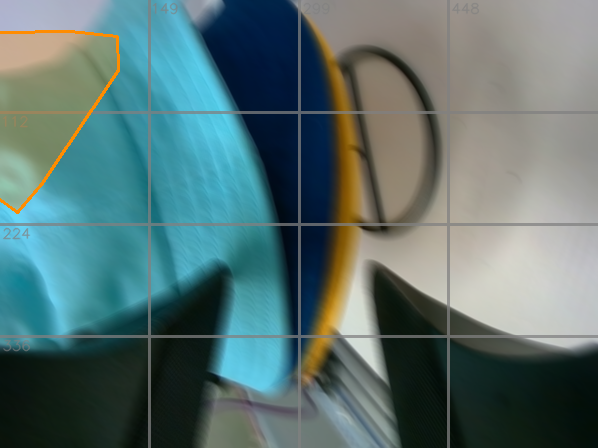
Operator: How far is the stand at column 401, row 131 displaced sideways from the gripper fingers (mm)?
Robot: 73 mm right
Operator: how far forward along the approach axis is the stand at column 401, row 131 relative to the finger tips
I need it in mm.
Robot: 134 mm
